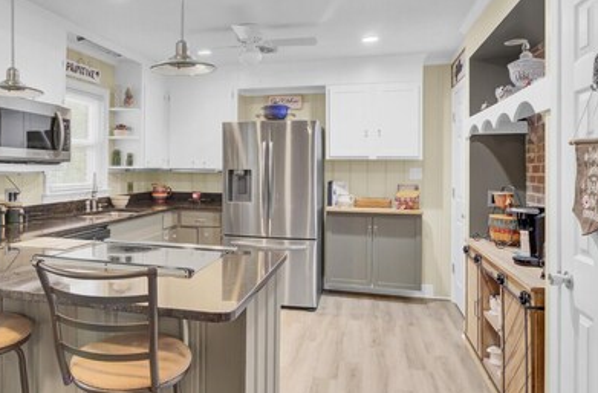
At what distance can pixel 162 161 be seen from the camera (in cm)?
511

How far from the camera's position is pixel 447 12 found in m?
3.64

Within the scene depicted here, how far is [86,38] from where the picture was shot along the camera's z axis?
12.2ft

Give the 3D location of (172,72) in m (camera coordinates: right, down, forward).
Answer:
(-0.67, -0.65, 2.32)

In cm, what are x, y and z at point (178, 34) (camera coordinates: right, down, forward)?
(-109, -146, 398)

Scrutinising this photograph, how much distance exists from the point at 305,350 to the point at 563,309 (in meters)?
1.96

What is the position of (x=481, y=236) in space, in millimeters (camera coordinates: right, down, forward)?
(1315, 284, 3745)

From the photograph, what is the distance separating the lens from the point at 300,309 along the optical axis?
4650 millimetres

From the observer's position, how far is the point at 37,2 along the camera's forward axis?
9.78 feet

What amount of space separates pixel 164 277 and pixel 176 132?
3684mm

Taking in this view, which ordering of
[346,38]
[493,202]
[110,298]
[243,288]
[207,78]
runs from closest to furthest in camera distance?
[110,298] < [243,288] < [493,202] < [346,38] < [207,78]

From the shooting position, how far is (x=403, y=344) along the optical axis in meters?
3.83

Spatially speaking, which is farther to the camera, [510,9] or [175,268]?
[510,9]

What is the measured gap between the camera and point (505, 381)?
9.21 feet

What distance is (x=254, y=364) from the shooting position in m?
1.79

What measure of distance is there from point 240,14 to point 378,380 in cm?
276

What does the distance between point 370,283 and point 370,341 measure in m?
1.28

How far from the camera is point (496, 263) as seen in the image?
2.81 meters

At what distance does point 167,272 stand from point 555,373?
1.64m

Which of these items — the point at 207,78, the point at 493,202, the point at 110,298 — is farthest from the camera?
the point at 207,78

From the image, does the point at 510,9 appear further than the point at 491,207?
No

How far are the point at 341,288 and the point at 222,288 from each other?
3642 mm
